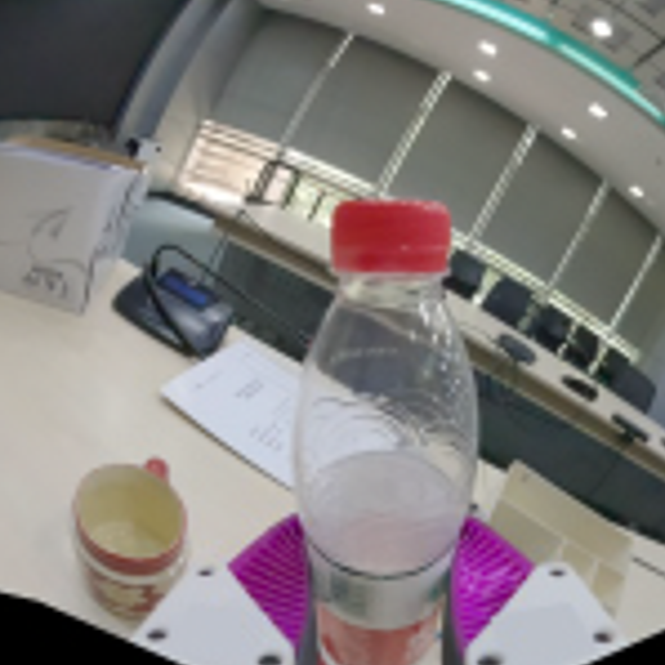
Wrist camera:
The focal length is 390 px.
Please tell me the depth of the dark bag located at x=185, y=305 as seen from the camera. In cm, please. around 59.7 centimetres
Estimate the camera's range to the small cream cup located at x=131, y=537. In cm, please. around 18.8 centimetres
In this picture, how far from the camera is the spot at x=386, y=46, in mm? around 3967 millimetres
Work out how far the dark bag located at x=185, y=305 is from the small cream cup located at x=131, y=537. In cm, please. around 45.5 centimetres
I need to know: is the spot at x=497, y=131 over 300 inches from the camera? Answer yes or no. no
